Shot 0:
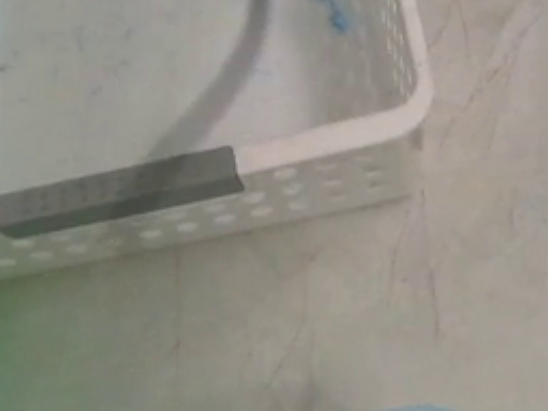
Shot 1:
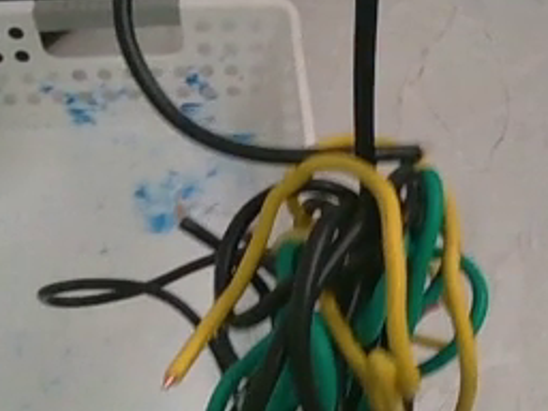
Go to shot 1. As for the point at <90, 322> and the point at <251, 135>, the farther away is the point at <251, 135>.
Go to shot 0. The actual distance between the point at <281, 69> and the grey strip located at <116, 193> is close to 12.7 centimetres.
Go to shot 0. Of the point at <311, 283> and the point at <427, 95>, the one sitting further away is the point at <311, 283>.
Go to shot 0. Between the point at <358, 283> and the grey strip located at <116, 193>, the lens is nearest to the grey strip located at <116, 193>.
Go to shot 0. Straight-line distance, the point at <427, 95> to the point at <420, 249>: 8.6 centimetres.
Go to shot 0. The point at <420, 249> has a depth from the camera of 32.4 centimetres.
